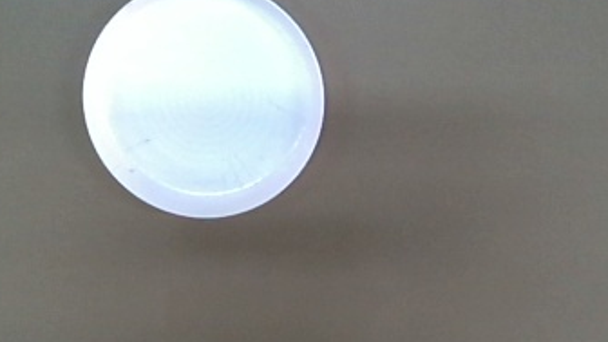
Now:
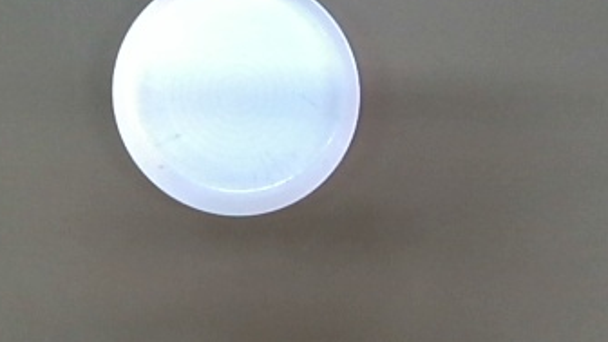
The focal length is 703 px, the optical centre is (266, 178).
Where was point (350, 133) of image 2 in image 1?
[315, 135]
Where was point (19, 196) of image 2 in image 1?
out of view
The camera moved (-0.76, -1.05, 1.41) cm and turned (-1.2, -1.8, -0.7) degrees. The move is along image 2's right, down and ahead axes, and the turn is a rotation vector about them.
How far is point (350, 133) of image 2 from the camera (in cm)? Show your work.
Same point in image 1: (315, 135)
Lens distortion: small
Corrected for the turn = (315, 135) rotated by (1.2, 1.8, 0.7) degrees = (338, 121)
Shift in x = 338 - 350 = -12 px
Pixels from centre = 338 - 266 = 72 px
Depth = (focal length * move right - pixels from centre * move ahead) / shift = (703 * (-0.76) - 72 * 1.41) / (-12) = (-534.28 - 101.52) / (-12) = -635.8 / (-12) = 53.0 cm
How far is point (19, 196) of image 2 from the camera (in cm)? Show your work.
Same point in image 1: out of view, so can't triangulate
Estimated depth: about 57.3 cm
